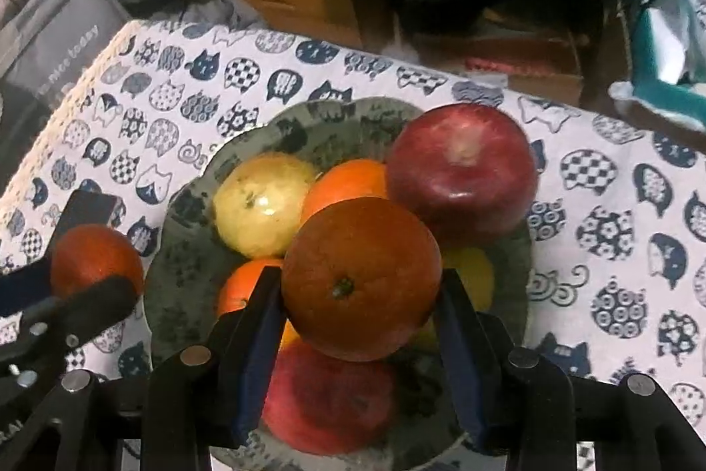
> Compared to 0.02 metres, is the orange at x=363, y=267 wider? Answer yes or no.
Yes
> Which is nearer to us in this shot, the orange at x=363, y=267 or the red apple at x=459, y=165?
The orange
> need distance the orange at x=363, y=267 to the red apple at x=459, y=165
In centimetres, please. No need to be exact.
8 centimetres
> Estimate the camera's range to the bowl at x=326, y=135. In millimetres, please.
325 millimetres
